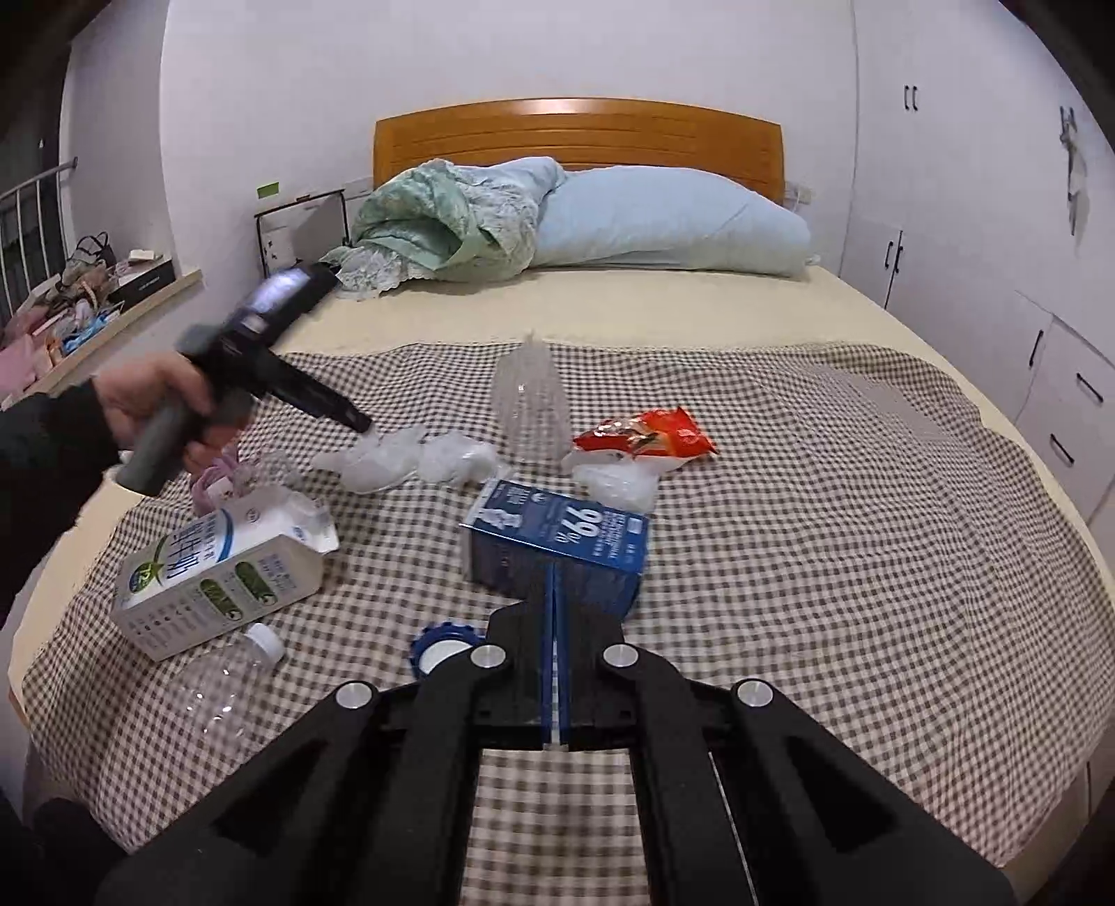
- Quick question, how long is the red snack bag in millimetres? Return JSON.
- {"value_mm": 127}
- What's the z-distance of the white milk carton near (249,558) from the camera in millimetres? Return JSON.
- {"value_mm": 254}
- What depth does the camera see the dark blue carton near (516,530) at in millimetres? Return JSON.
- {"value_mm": 297}
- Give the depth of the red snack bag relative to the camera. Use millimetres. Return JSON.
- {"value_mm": 444}
